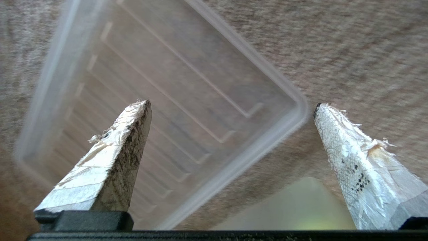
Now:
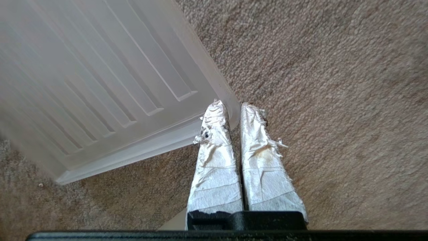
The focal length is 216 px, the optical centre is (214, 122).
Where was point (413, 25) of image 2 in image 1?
out of view
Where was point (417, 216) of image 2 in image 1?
out of view
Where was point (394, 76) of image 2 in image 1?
out of view
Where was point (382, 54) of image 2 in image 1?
out of view
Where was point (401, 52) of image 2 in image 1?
out of view
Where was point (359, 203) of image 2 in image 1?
out of view
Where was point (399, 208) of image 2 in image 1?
out of view
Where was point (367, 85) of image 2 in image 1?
out of view
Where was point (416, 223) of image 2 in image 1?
out of view
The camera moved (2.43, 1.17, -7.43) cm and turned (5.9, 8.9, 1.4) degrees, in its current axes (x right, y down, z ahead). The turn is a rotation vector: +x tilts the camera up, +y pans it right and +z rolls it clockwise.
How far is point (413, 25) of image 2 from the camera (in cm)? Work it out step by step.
Same point in image 1: out of view, so can't triangulate
Depth by eye ≈ 19.6 cm
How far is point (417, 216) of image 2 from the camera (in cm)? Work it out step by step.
Same point in image 1: out of view, so can't triangulate
Depth by eye ≈ 24.5 cm
